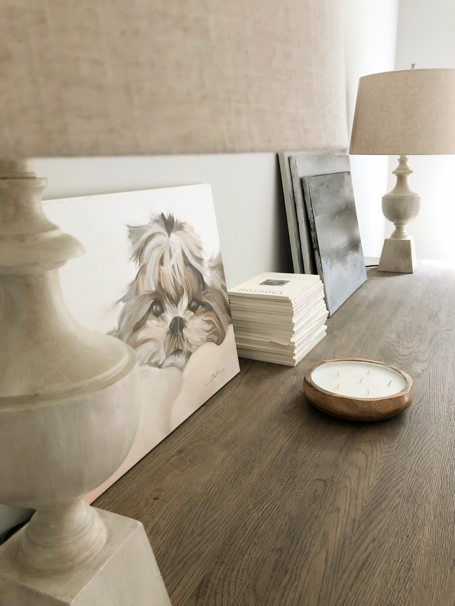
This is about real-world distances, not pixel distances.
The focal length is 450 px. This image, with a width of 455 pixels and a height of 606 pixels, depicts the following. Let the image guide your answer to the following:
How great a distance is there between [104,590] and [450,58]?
11.2 feet

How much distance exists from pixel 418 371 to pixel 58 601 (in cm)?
85

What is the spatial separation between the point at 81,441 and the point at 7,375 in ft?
0.27

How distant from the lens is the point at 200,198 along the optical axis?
38.5 inches

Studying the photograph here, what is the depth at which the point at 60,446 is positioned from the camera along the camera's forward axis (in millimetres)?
368

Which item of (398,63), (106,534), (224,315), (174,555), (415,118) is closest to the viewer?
(106,534)

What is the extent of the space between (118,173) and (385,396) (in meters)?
0.63

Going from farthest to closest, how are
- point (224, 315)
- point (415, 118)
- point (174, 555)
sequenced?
point (415, 118), point (224, 315), point (174, 555)

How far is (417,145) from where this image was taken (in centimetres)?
142

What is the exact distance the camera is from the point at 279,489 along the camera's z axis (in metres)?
0.69

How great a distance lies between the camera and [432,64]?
9.63ft

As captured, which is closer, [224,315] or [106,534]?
[106,534]

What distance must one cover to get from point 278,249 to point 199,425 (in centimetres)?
77

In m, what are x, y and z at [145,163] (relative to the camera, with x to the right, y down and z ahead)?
(-0.16, -0.27, 0.88)

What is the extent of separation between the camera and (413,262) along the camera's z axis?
1920 millimetres

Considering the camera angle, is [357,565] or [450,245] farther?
[450,245]

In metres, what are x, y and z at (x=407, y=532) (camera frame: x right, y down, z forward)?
(0.24, 0.31, 0.60)

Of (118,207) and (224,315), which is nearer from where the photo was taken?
(118,207)

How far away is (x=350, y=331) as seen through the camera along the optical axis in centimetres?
127

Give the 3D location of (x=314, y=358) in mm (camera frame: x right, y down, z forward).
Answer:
(219, 138, 1124)

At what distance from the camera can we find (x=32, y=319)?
1.28 ft

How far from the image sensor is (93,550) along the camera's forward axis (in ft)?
1.50

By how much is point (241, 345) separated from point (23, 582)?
0.77 m
